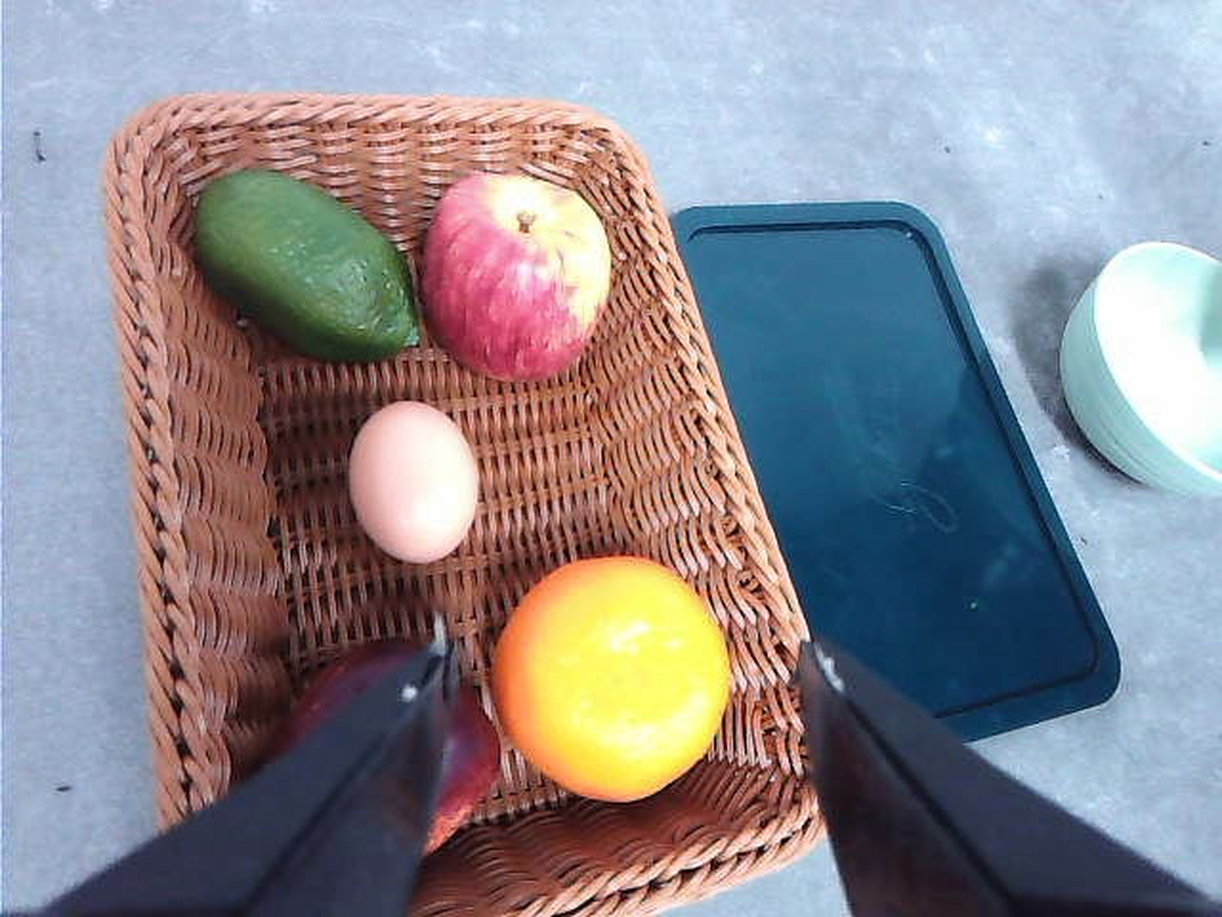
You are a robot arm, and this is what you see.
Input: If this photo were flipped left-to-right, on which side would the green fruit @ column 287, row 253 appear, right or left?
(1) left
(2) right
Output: 2
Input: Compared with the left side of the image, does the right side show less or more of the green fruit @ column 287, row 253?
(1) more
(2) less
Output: 2
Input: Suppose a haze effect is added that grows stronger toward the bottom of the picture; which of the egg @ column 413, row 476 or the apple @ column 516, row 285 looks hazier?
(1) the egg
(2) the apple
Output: 1
